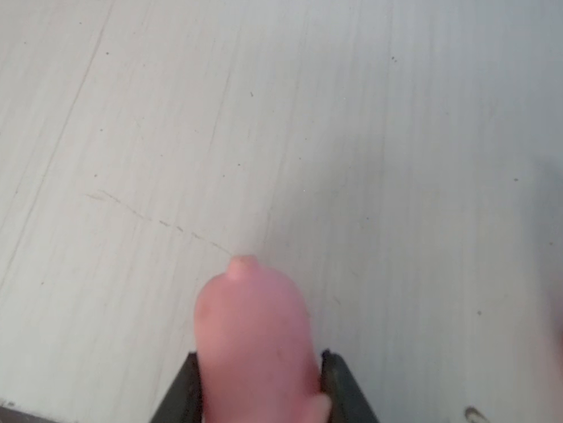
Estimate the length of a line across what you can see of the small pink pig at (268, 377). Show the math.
Real size ≈ 2.6 cm
Opposite edges: (199, 374), (318, 380)
Size in the image = √((318 - 199)² + (380 - 374)²) = 119 px
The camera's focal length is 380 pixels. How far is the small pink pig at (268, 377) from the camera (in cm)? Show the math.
Depth = focal length · real size / size in the image = 380 · 2.6 / 119 = 8.3 cm
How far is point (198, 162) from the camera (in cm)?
13.0
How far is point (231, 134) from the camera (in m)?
0.133
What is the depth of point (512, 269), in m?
0.110
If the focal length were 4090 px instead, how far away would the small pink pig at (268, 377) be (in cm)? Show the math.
Depth = focal length · real size / size in the image = 4090 · 2.6 / 119 = 89.4 cm
